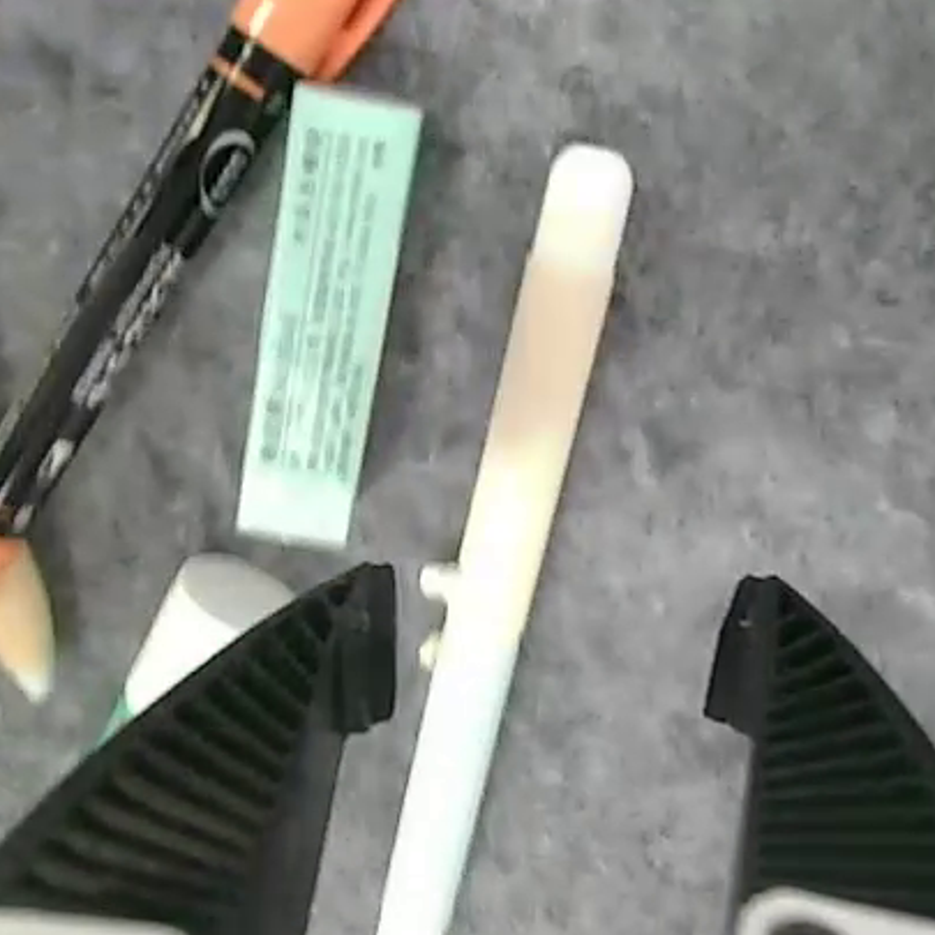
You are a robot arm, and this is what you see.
<question>Please compute the straight-line distance between the mint eraser near 328,319 and the white pen near 511,481. [centimetres] No need to be exact. Format: JSON</question>
<answer>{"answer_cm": 3}</answer>
<question>Measure the mint eraser near 328,319 for me, longest side. [centimetres] No need to be exact. Format: JSON</question>
<answer>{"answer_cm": 6}</answer>
<question>Tell me the distance from the camera to the white pen near 511,481. [centimetres] No need to be exact. Format: JSON</question>
<answer>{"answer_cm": 15}</answer>
<question>3 cm: is the mint eraser near 328,319 wider than that? Format: JSON</question>
<answer>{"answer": false}</answer>
